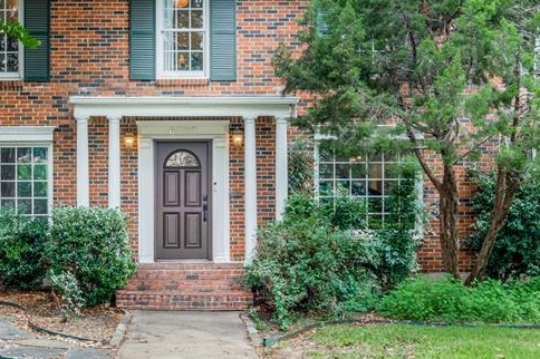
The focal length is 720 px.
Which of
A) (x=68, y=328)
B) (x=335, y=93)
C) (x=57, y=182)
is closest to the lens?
(x=68, y=328)

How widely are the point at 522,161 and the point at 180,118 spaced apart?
17.4ft

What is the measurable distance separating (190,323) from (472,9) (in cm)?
508

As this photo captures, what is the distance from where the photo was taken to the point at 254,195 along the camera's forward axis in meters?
11.5

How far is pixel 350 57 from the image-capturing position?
9659 millimetres

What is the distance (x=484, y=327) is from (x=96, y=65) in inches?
285

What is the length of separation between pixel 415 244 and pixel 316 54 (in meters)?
3.44

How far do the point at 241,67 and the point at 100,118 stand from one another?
249cm

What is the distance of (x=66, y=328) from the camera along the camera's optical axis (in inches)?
330

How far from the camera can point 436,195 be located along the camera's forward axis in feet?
41.3

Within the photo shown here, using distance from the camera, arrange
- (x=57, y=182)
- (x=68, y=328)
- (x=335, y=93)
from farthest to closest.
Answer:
(x=57, y=182) > (x=335, y=93) > (x=68, y=328)

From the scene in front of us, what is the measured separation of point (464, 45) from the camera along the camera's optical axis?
9146 millimetres

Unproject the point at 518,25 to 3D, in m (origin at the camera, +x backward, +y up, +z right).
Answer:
(-9.68, 1.93, 3.09)

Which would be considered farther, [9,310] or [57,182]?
[57,182]

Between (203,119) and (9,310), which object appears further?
(203,119)

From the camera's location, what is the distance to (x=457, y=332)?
28.1 feet

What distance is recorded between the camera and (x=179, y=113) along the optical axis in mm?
11266

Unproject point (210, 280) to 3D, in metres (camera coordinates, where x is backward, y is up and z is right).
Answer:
(-10.70, -1.51, -0.90)

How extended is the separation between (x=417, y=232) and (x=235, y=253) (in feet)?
9.74

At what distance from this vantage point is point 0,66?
11.9 m

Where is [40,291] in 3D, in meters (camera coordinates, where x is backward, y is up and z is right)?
(-10.96, -1.76, -3.59)

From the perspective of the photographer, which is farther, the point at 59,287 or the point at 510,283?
the point at 510,283

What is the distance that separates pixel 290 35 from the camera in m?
12.3
